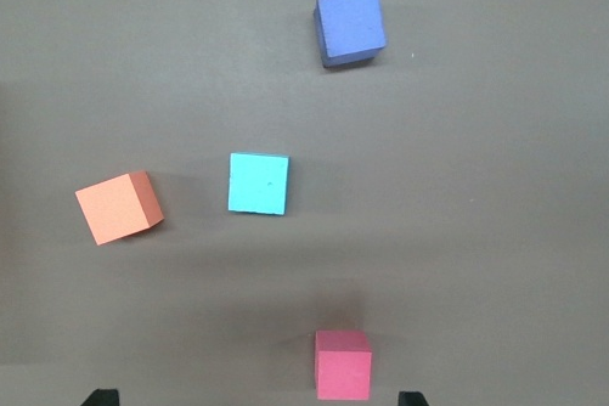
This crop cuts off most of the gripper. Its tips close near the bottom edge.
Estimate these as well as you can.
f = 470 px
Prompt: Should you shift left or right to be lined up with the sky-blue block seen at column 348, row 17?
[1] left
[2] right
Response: 2

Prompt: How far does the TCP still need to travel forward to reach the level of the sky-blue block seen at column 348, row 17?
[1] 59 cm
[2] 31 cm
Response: 2

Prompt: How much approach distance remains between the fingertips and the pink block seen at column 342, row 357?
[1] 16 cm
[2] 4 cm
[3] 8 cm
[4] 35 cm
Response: 4

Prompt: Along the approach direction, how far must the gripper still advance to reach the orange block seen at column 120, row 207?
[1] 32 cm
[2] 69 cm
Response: 1

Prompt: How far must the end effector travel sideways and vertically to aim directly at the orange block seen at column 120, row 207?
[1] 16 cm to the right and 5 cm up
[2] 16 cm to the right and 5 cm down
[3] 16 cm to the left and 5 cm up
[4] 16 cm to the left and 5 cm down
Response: 3

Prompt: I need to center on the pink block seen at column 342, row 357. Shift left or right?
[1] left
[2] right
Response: 2

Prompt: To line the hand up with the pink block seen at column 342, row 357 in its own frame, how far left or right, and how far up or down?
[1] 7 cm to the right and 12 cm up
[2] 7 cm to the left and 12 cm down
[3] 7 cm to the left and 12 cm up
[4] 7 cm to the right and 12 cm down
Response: 4

